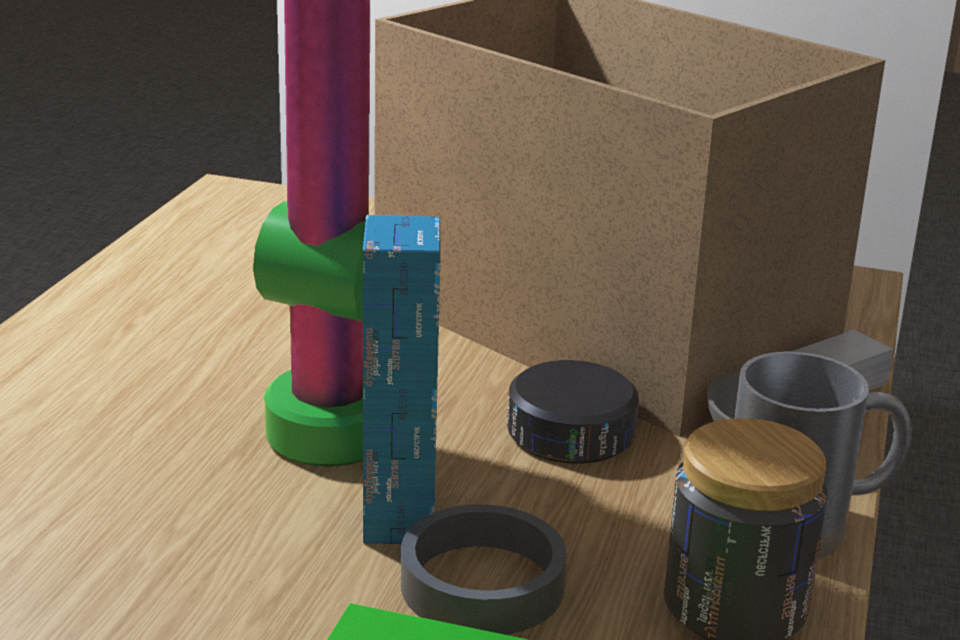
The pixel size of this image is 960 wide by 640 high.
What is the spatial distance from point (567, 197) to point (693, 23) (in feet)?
0.705

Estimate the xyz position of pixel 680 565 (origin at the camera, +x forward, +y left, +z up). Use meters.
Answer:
(0.794, -0.106, -0.130)

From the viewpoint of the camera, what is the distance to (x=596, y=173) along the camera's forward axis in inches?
38.53

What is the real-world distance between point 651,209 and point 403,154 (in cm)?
23.0

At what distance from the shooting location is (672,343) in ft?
3.201

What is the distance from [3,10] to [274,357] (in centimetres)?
383.3

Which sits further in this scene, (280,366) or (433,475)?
(280,366)

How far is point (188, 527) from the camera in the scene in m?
0.881

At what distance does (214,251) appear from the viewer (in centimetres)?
124.8

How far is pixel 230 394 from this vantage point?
1028mm

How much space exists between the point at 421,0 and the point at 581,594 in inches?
32.13

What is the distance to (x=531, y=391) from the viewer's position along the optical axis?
97.2 cm

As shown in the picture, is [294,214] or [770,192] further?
[770,192]

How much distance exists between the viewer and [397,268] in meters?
0.796

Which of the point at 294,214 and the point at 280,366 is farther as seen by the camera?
the point at 280,366

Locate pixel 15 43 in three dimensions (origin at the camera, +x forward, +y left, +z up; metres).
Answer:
(4.234, 1.310, 0.780)

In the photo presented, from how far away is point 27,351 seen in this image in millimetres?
1075
